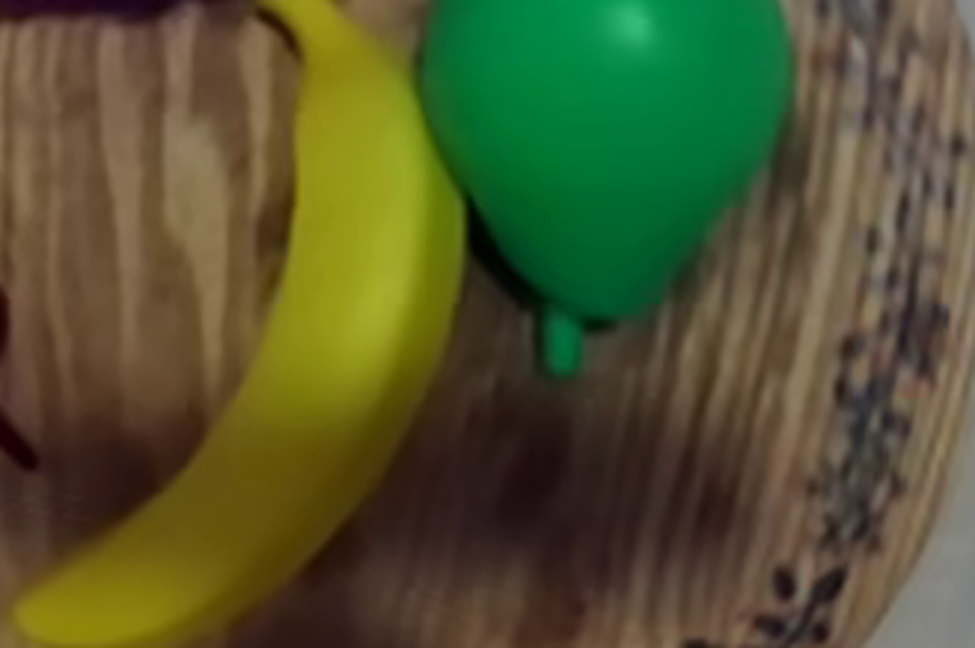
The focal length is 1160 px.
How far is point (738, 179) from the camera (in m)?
0.20
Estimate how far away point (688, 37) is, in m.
0.18
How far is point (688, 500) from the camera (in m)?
0.25
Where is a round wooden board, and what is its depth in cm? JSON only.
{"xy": [631, 542], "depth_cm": 25.0}
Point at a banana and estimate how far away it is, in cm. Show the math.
Location: (257, 503)
Endpoints: (164, 647), (395, 57)
Size in the image = √((395 − 164)² + (647 − 57)²) = 634 px
Actual size ≈ 13.1 cm
Distance from the camera = focal length × actual size / size in the image = 1160 × 13.1 / 634 = 24.0 cm
